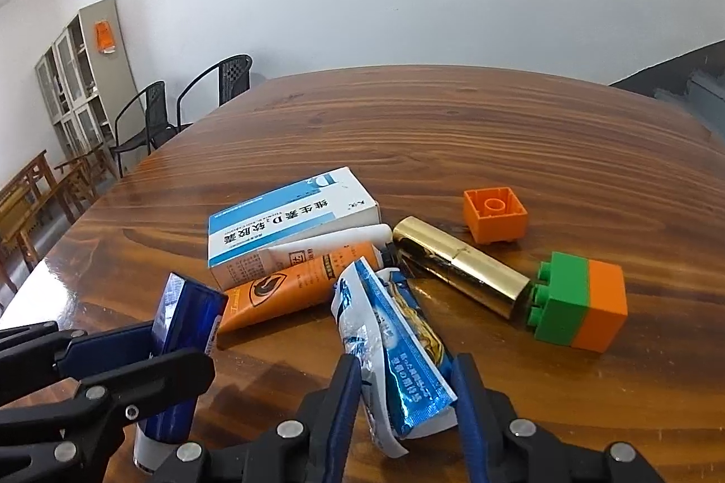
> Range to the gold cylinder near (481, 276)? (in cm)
Around 16 centimeters.
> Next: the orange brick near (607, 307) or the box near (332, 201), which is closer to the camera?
the orange brick
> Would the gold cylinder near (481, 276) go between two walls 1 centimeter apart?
no
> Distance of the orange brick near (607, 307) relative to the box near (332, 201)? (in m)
approx 0.16 meters
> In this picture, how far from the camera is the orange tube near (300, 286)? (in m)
Approximately 0.17 meters.
